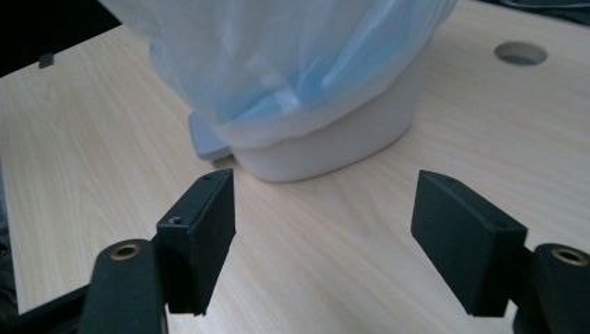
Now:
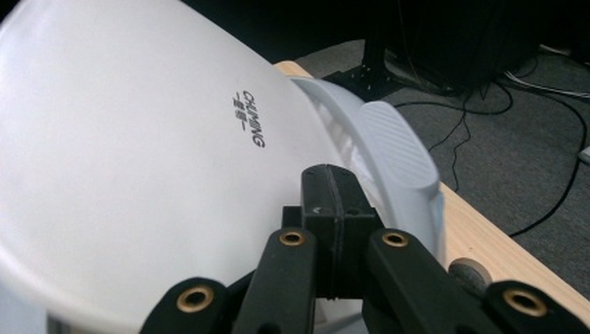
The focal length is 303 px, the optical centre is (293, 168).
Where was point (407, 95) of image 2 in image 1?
hidden
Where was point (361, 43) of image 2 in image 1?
out of view
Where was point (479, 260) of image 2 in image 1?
[529, 41]
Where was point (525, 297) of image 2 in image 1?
on the gripper
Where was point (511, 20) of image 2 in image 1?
out of view
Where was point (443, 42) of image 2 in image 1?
out of view
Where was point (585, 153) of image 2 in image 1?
out of view
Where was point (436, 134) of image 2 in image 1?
hidden
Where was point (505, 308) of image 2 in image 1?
on the gripper
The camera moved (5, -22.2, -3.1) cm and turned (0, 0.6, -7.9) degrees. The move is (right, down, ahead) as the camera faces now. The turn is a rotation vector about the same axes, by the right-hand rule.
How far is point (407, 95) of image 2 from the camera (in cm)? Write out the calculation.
In image 1: hidden, so can't triangulate
Depth by eye ~ 167.3 cm
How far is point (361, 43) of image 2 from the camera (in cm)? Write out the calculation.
In image 1: out of view, so can't triangulate
Depth by eye ~ 191.9 cm
